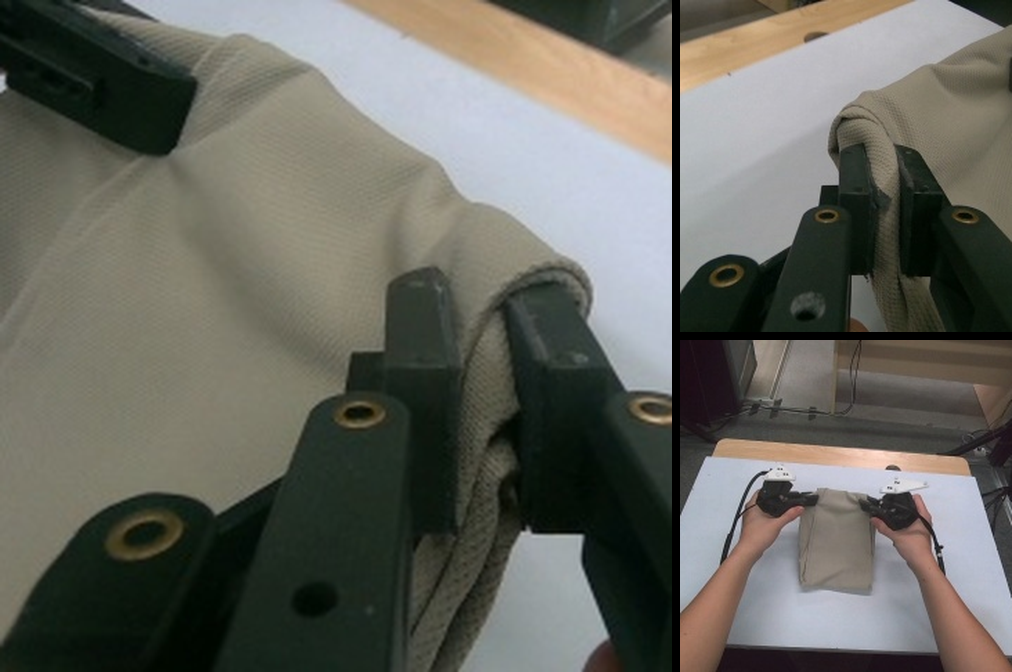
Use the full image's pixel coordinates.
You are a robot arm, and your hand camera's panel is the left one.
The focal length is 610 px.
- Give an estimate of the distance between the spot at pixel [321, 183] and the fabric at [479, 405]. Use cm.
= 7.5
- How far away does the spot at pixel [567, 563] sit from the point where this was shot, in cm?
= 17.7
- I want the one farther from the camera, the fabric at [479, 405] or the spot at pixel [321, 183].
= spot at pixel [321, 183]
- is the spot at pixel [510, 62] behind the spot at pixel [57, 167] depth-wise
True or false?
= True.
